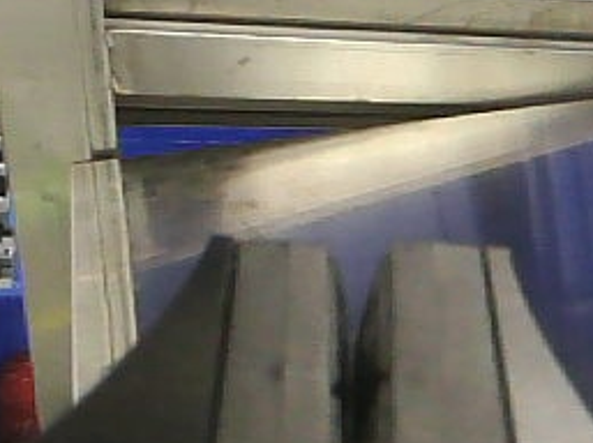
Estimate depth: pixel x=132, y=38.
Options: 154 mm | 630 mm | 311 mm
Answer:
630 mm
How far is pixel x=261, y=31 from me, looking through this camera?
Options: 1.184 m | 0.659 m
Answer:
0.659 m
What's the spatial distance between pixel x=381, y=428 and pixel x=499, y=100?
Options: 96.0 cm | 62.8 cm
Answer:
62.8 cm
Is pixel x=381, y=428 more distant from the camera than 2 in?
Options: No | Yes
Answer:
Yes
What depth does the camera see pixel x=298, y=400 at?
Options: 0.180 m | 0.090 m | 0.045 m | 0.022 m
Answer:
0.090 m
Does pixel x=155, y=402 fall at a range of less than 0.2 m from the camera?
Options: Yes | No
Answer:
Yes
